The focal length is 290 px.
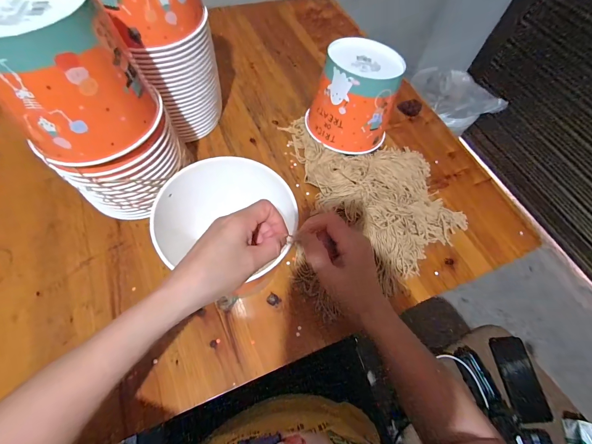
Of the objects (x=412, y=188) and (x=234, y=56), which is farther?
(x=234, y=56)

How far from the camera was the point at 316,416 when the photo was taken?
352mm

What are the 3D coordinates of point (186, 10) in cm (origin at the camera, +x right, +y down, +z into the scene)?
(-15.0, -28.9, 39.2)

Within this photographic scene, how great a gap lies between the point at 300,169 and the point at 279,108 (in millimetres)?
163

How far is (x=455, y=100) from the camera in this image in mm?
1138

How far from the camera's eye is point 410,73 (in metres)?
1.182

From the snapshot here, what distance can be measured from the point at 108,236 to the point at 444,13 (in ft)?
4.120

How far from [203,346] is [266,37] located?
71.5 centimetres

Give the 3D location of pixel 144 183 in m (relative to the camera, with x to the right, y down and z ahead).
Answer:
(-0.213, -0.054, 0.405)

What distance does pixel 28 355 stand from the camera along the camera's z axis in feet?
1.218

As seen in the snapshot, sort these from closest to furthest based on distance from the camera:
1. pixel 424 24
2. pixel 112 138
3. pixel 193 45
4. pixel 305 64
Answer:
pixel 112 138 < pixel 193 45 < pixel 305 64 < pixel 424 24

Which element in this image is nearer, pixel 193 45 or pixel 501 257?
pixel 193 45

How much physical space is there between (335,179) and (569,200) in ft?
4.185

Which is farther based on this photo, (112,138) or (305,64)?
(305,64)

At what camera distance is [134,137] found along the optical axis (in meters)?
0.354

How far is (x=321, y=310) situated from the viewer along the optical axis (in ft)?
1.368

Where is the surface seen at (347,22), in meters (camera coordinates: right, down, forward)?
(0.138, -0.530, 0.764)

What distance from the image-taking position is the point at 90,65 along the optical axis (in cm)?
28.2

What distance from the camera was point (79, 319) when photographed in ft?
1.285

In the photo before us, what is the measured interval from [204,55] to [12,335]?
0.482 m

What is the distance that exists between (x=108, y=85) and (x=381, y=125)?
0.409 metres

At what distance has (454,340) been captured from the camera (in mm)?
714

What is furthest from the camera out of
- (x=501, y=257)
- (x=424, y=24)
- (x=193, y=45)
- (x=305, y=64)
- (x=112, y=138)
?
(x=424, y=24)
